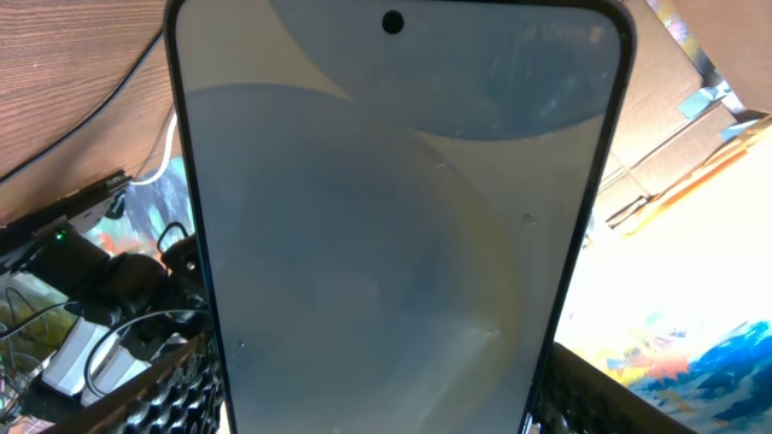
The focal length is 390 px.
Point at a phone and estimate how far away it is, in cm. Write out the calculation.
Position in the image: (398, 121)
Opposite edges: (194, 216), (588, 216)
Apparent size = 588 - 194 = 394 px
Physical size: about 7.4 cm
Depth = focal length * physical size / apparent size = 390 * 7.4 / 394 = 7.3 cm
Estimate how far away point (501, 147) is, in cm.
6.7
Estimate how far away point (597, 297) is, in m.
1.063
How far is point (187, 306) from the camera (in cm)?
45.2
